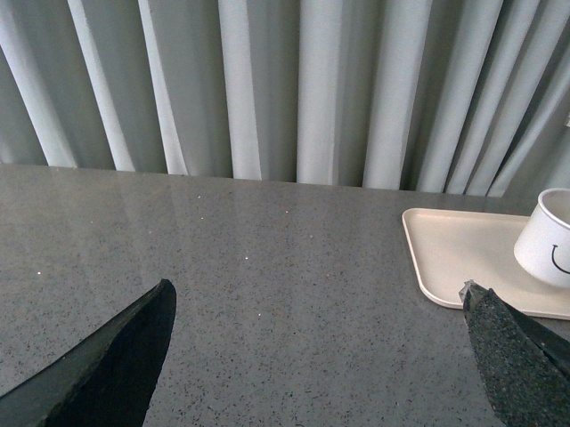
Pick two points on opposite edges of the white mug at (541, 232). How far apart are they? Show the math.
True size ≈ 10.2 cm
Edge pixels: (541, 192), (541, 280)
Size in the image = 280 - 192 = 88 px
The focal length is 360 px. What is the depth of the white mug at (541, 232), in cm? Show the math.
Depth = focal length · true size / size in the image = 360 · 10.2 / 88 = 41.7 cm
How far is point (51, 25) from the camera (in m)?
0.620
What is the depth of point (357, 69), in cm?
59.8
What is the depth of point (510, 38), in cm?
51.1
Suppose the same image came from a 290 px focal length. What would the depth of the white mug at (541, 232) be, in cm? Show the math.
Depth = focal length · true size / size in the image = 290 · 10.2 / 88 = 33.6 cm
